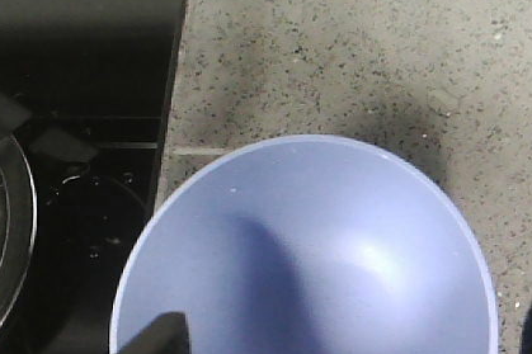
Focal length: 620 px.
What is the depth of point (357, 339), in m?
0.29
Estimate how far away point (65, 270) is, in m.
0.33
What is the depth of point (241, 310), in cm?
30.1
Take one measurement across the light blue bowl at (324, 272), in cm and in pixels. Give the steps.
Real size ≈ 14.8 cm
Edges: (112, 317), (495, 317)
Size in pixels = 495 − 112 = 383 px
